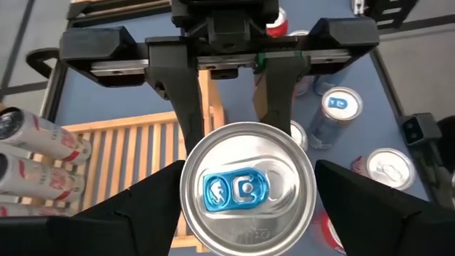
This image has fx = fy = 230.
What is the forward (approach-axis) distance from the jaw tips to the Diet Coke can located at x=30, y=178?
Close to 20.0 cm.
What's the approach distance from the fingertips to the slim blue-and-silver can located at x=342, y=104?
Roughly 21.4 cm ahead of the tips.
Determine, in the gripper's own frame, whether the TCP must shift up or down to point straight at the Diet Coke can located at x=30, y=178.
In the gripper frame, the vertical direction toward the Diet Coke can located at x=30, y=178 is down.
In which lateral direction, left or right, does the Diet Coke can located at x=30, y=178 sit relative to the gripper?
Confirmed: left.
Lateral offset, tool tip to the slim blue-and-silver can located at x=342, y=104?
Roughly 14.5 cm to the right for the slim blue-and-silver can located at x=342, y=104.
